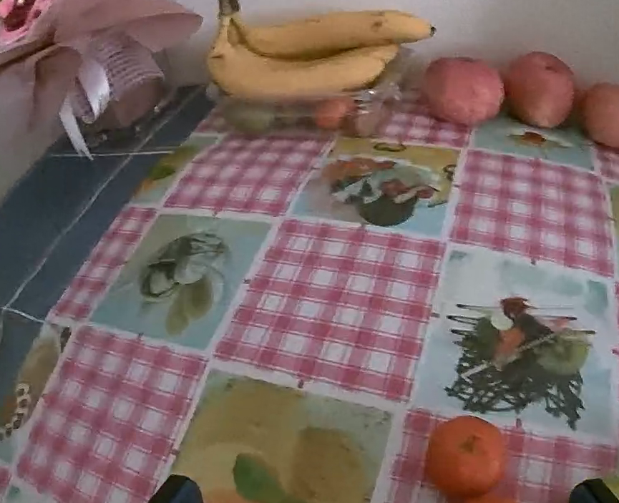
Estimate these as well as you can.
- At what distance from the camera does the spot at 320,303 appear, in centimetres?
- 28.2 centimetres.
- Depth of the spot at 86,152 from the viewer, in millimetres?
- 437 millimetres.
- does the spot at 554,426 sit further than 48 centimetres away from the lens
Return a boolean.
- False
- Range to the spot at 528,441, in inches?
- 7.7 inches.
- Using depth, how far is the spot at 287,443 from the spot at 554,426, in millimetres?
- 149 millimetres.
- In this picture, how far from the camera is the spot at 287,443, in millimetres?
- 220 millimetres.
